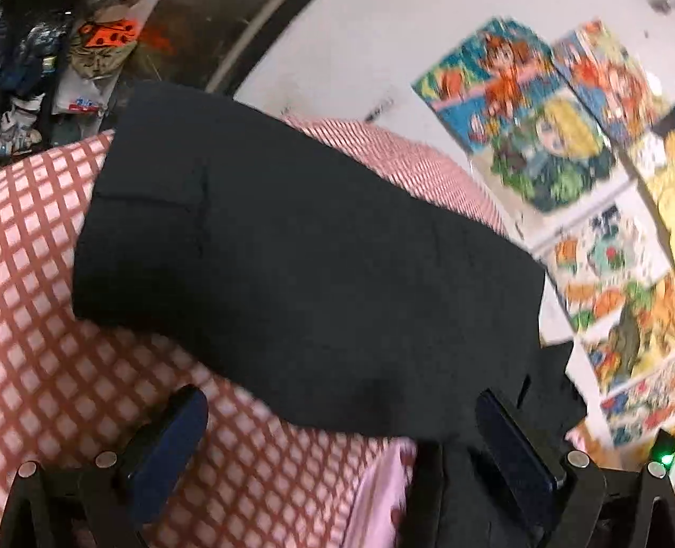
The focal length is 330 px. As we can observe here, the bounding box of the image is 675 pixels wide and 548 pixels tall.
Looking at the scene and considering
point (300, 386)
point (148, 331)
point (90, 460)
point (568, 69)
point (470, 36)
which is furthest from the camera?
point (470, 36)

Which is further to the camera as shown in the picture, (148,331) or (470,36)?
(470,36)

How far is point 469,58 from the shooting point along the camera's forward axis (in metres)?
0.656

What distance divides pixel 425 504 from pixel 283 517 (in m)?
0.084

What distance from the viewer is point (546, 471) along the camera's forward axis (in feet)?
0.197

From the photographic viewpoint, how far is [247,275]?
0.109 metres

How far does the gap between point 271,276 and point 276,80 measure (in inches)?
40.56

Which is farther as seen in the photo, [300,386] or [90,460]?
[300,386]

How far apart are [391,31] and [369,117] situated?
274mm

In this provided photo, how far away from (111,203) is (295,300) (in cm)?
7.3

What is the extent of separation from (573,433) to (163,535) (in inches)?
35.05

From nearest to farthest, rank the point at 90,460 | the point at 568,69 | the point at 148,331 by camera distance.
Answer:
1. the point at 90,460
2. the point at 148,331
3. the point at 568,69

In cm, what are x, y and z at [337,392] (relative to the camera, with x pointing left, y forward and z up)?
(0.0, 13.3, -5.0)

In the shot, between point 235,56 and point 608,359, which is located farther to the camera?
point 235,56

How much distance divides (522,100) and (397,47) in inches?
14.05

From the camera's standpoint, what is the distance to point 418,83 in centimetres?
73.8

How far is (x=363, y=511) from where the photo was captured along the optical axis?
0.408 feet

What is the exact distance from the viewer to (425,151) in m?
0.351

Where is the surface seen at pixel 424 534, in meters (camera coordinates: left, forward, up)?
(-0.043, 0.118, -0.126)

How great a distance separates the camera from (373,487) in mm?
134

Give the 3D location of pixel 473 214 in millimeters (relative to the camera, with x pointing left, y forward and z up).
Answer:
(-155, 350, 70)

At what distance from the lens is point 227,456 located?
9.3cm

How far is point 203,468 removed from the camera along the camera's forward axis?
0.280ft
